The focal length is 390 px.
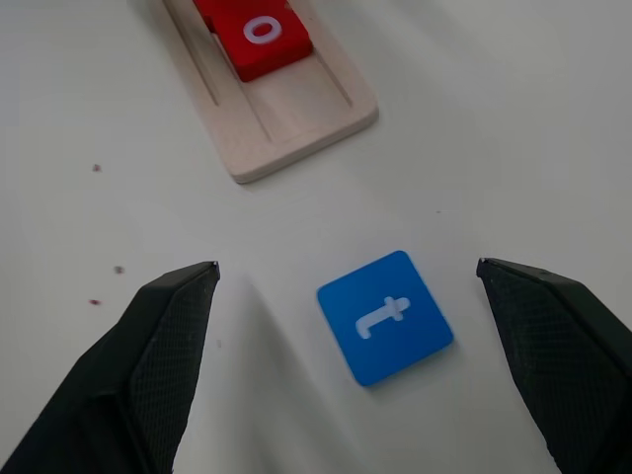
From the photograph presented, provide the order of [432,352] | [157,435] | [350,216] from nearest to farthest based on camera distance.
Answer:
[157,435] < [432,352] < [350,216]

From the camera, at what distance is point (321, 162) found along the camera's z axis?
152 millimetres

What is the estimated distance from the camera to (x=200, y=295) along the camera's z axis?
0.090 metres

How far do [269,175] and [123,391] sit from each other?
10.8 cm

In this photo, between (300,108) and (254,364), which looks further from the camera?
(300,108)

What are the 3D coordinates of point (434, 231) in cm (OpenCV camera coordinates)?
(4.3, -0.2, 13.6)

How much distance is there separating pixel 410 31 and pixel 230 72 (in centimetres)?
8.0

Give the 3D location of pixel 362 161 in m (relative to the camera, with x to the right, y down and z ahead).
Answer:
(0.020, -0.029, 0.151)

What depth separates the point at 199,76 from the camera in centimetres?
16.8

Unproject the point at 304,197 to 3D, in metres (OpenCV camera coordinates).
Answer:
(-0.002, -0.015, 0.148)

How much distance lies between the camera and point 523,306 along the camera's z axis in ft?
0.270

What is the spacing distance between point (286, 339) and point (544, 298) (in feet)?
0.255

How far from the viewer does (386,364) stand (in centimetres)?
11.2

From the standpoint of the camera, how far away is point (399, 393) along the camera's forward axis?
11.8cm

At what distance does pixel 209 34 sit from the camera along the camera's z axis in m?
0.175

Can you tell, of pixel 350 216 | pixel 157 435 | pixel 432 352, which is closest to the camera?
pixel 157 435

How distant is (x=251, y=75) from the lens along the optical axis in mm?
163

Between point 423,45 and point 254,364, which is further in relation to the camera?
point 423,45

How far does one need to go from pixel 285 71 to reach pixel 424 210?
8.3cm

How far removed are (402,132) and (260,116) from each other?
5.7 cm

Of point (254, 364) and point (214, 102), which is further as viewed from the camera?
point (214, 102)

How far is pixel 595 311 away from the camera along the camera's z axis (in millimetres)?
67

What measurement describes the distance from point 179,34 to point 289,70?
58mm
